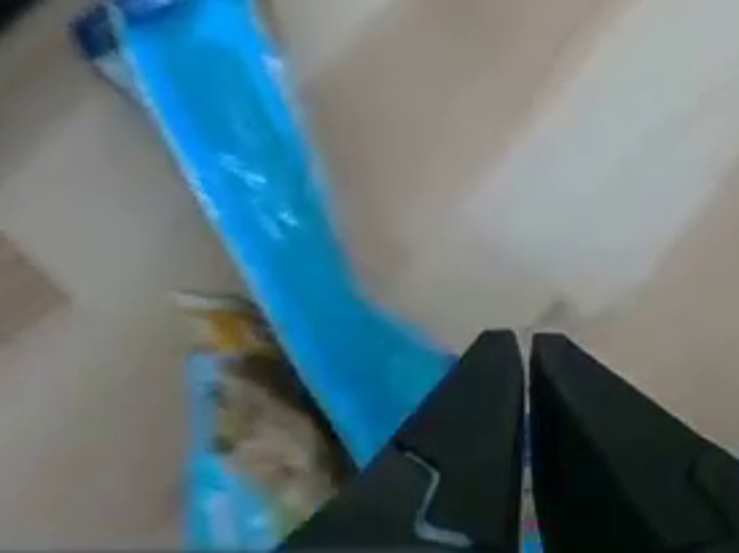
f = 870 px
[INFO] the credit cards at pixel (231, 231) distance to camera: Can't see any credit cards
